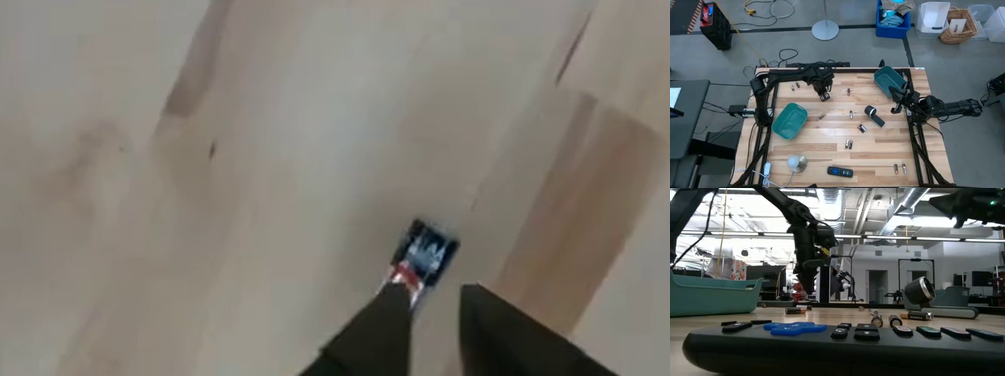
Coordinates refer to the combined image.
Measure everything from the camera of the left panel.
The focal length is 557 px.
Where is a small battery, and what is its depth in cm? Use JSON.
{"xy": [419, 255], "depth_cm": 15.0}
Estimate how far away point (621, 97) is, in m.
0.146
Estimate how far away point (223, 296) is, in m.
0.158
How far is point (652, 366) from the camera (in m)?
0.159
